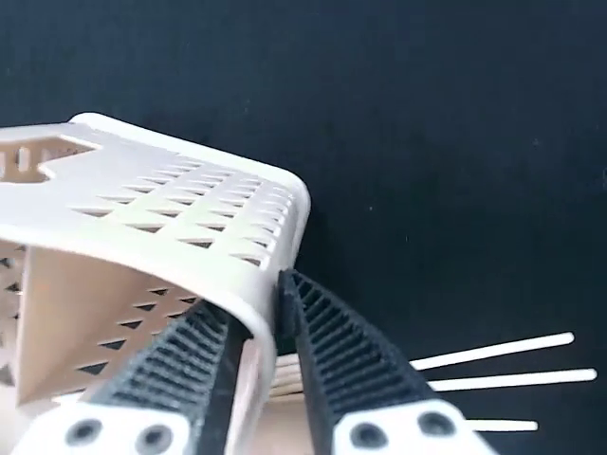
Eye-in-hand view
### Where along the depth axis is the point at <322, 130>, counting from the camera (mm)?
276 mm

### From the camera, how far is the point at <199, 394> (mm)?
86 mm

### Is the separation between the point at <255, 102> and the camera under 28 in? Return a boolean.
True

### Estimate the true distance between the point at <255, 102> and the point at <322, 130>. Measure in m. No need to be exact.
0.05 m

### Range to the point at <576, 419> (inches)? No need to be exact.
10 in

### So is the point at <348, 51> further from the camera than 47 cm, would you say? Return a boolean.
False

